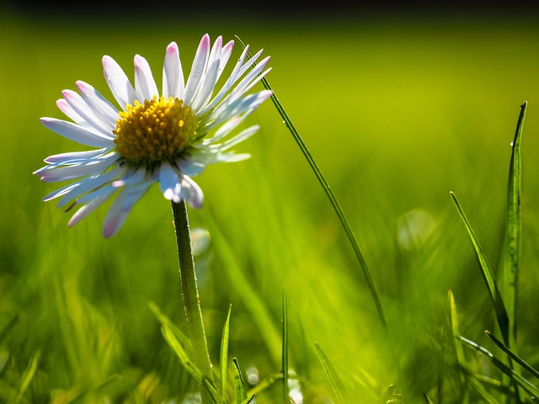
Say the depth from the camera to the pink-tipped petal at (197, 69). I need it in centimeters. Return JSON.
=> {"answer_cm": 8.0}
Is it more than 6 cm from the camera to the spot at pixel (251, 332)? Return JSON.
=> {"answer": true}
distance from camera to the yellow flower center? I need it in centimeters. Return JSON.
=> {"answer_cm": 7.9}
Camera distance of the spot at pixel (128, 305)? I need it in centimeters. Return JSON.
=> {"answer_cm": 10.3}
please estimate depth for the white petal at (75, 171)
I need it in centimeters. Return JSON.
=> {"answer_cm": 7.8}
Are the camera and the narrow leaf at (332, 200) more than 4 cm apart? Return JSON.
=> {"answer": true}
